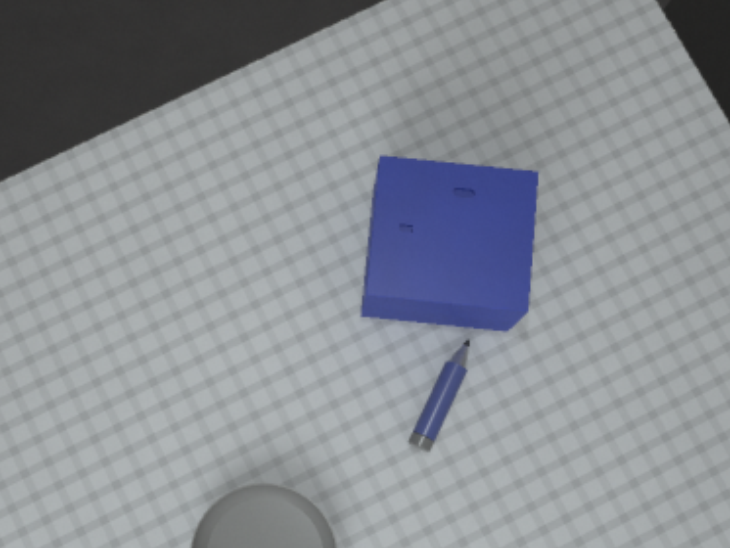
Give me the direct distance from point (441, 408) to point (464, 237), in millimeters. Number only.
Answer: 123
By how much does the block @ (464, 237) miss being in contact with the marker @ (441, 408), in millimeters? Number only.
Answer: 10
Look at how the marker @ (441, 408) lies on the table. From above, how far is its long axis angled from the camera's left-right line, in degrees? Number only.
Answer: 65
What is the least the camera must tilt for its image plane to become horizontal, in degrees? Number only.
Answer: 14
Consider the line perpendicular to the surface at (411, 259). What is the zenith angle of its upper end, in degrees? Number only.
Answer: 0
